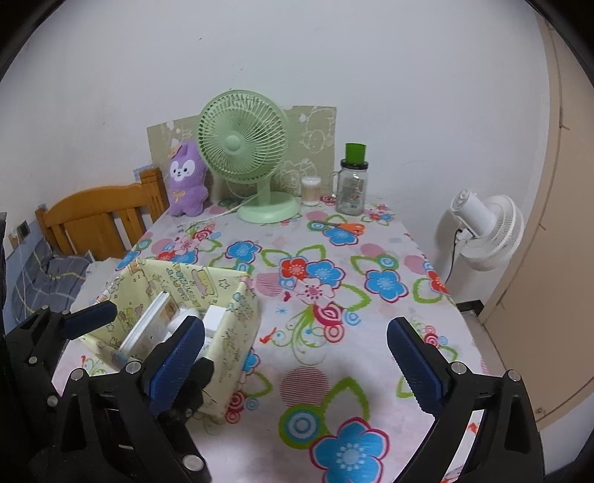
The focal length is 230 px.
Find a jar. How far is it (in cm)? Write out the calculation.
Position in the image: (310, 183)
Edge pixels: (310, 206), (311, 176)
Span in pixels = sqrt((311 - 310)**2 + (206 - 176)**2) = 30 px
True span ~ 8.6 cm
Depth = focal length * true span / span in pixels = 230 * 8.6 / 30 = 65.9 cm
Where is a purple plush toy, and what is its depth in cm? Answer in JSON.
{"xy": [186, 193], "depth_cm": 58.4}
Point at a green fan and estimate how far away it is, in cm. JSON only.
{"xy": [242, 141], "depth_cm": 41.0}
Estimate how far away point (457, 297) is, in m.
1.04
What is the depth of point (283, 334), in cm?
30.8
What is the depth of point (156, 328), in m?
0.27
